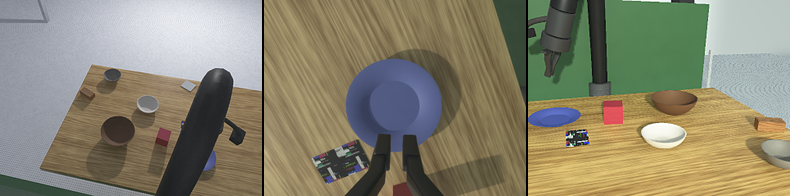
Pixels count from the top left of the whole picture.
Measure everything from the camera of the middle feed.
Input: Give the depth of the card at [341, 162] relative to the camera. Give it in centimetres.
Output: 24.9
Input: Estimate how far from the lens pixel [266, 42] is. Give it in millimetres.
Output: 214
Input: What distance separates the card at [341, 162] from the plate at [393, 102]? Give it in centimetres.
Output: 13.4
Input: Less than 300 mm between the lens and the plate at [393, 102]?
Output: Yep.
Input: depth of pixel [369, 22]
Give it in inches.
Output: 8.2
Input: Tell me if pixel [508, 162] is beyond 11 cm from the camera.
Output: Yep.
